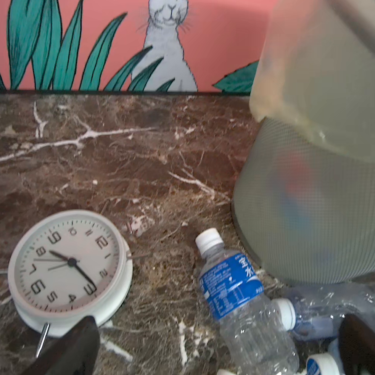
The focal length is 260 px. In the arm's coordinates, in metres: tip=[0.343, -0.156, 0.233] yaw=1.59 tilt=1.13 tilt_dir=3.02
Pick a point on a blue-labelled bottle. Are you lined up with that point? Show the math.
Blue-labelled bottle: pixel (234, 290)
Where the gripper would land if lowered straight down: (154, 369)
Gap right in the image ≈ 0.069 m
Gap up in the image ≈ 0.062 m
Image right, in the arm's axes = (cos(yaw), sin(yaw)) = (cos(1.59), sin(1.59)) = (-0.019, 1.000)
Image up, in the arm's axes = (-sin(yaw), cos(yaw)) = (-1.000, -0.019)
Move = gap right × image right + gap up × image up = 0.069 × (-0.019, 1.000) + 0.062 × (-1.000, -0.019) = (-0.063, 0.068) m
Goal = tip + move = (0.343, -0.156) + (-0.063, 0.068) = (0.280, -0.088) m
Distance to move = √((-0.063)² + 0.068²) = 0.093 m
Lined up (within 0.02 m)? 0.093 ≥ 0.02, so no
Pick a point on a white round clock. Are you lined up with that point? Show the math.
White round clock: pixel (70, 266)
Where the gripper would land if lowered straight down: (154, 369)
Gap right in the image ≈ -0.097 m
Gap up in the image ≈ 0.076 m
Image right, in the arm's axes = (cos(yaw), sin(yaw)) = (cos(1.59), sin(1.59)) = (-0.019, 1.000)
Image up, in the arm's axes = (-sin(yaw), cos(yaw)) = (-1.000, -0.019)
Move = gap right × image right + gap up × image up = -0.097 × (-0.019, 1.000) + 0.076 × (-1.000, -0.019) = (-0.074, -0.098) m
Goal = tip + move = (0.343, -0.156) + (-0.074, -0.098) = (0.269, -0.254) m
Distance to move = √((-0.074)² + (-0.098)²) = 0.123 m
Lined up (within 0.02 m)? 0.123 ≥ 0.02, so no
